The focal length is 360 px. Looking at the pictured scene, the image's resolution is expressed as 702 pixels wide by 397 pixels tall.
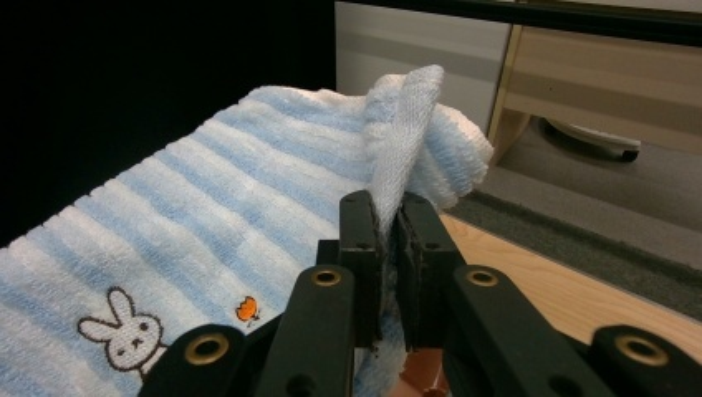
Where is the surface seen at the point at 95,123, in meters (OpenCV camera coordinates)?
(-0.638, -0.187, 0.893)

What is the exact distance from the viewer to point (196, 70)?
105.5cm

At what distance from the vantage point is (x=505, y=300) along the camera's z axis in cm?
6.2

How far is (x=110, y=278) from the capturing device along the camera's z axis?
117mm

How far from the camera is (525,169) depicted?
1500 millimetres

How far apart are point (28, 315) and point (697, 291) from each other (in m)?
1.467

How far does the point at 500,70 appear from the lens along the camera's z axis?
3.917ft

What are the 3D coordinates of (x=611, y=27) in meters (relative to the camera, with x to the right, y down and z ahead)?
(0.549, -0.359, 0.749)

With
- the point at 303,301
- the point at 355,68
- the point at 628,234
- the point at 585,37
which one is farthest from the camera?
the point at 355,68

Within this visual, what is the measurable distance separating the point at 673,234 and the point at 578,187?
31.9cm

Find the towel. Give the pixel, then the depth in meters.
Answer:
(207, 199), 0.155 meters

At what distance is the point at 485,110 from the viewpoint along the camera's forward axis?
1.283 metres

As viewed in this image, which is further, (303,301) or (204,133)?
(204,133)

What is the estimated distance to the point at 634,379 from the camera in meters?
0.048

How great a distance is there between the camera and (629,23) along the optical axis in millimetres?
730

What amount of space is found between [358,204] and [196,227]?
0.246 ft

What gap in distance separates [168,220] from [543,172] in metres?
1.604

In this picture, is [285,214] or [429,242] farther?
[285,214]
